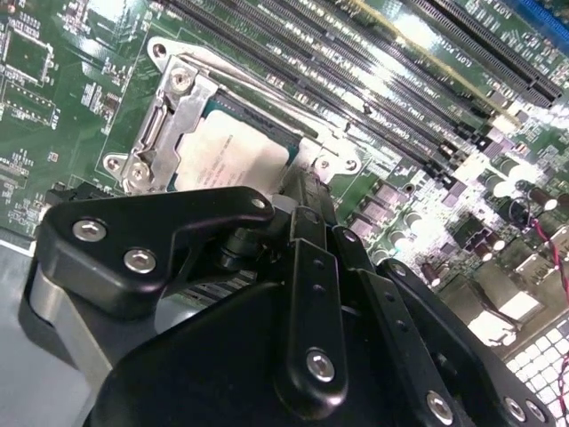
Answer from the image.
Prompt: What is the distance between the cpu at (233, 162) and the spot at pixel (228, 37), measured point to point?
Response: About 50 mm.

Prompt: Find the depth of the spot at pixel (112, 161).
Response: About 165 mm.

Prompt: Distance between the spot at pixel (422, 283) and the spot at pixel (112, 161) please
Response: About 144 mm.

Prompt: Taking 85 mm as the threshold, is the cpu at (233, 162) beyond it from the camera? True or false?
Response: True.

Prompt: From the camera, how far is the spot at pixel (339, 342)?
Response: About 70 mm.

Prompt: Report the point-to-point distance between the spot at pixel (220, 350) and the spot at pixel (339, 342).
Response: About 23 mm.

